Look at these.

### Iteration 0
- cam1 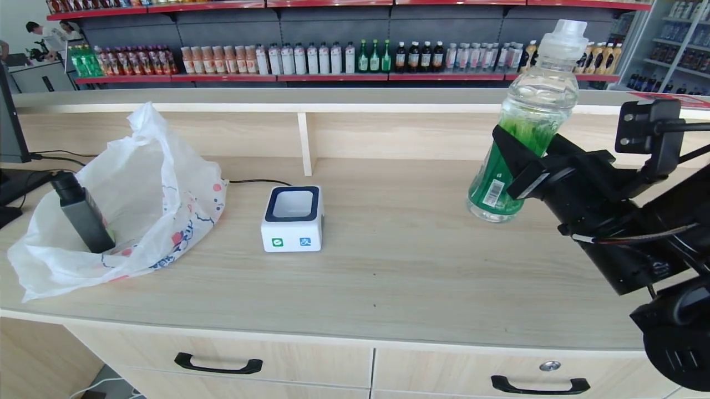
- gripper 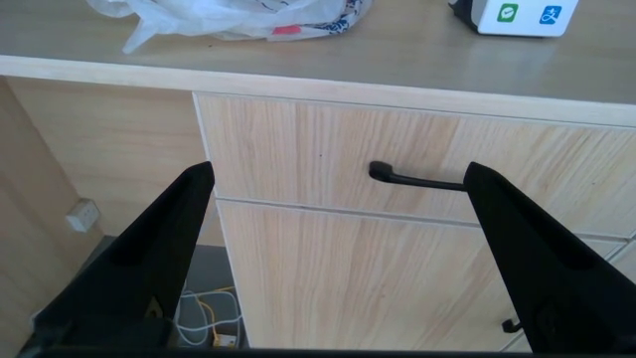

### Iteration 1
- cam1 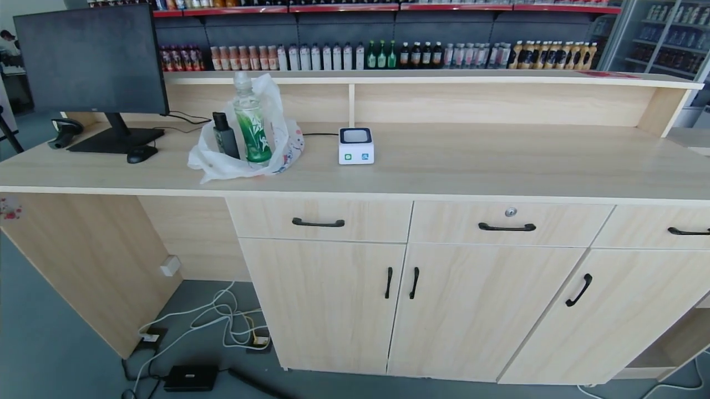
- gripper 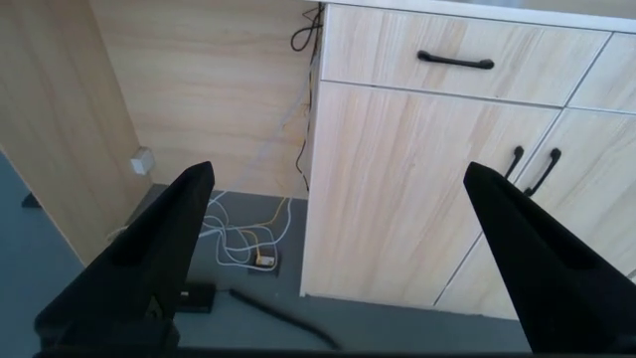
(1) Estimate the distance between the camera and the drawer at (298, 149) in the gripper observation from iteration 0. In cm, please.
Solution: I'd estimate 31.3 centimeters.
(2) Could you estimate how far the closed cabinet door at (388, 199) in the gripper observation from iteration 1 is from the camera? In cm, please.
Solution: Roughly 79.8 centimeters from the viewpoint.
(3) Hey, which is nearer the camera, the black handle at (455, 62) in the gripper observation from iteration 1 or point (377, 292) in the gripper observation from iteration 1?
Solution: The black handle at (455, 62) in the gripper observation from iteration 1 is in front.
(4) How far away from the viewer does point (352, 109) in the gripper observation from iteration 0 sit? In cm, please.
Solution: Maybe 28.0 centimeters.
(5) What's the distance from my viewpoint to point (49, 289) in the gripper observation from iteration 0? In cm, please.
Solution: It's about 106.9 centimeters away.
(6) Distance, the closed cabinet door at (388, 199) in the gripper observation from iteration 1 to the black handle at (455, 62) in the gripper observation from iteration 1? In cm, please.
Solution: I get 34.9 centimeters.
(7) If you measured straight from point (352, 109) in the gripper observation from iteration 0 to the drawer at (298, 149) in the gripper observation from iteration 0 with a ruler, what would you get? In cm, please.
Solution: I get 6.5 centimeters.
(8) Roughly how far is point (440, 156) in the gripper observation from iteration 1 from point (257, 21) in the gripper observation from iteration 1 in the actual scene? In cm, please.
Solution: ~69.4 centimeters
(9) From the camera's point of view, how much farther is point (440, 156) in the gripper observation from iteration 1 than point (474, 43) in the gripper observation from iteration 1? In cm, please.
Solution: By about 15.5 centimeters.
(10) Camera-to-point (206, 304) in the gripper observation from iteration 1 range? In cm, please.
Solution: Around 110.2 centimeters.
